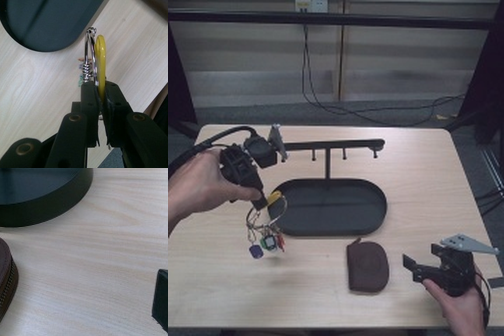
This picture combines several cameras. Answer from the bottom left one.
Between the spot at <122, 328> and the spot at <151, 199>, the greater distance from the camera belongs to the spot at <151, 199>.
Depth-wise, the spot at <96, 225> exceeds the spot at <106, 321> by 5.6 centimetres.
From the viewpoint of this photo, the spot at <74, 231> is 20.6 centimetres away.
